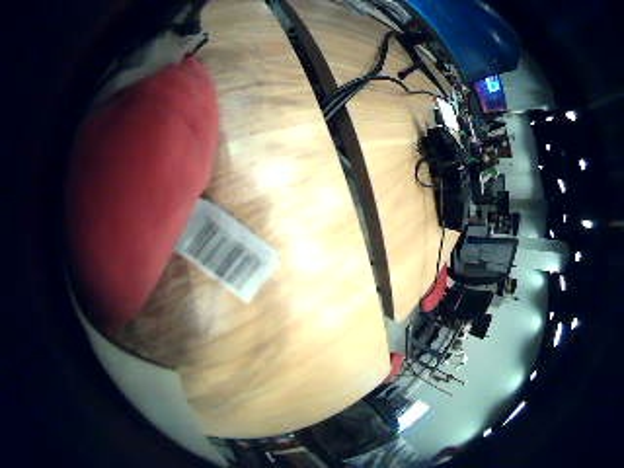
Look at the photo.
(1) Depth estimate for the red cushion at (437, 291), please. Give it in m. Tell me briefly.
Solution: Maybe 0.833 m.
